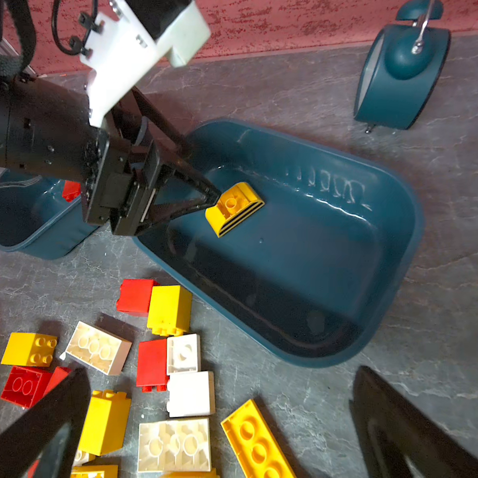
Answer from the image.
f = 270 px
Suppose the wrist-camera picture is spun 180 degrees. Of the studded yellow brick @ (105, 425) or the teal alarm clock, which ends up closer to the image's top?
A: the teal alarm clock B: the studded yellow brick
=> B
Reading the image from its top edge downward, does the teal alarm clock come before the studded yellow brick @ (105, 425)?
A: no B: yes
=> B
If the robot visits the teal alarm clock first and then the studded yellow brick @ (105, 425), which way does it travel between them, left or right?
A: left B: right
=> A
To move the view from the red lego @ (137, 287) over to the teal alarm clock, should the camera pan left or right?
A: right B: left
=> A
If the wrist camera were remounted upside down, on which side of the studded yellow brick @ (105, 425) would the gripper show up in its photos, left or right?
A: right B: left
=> B
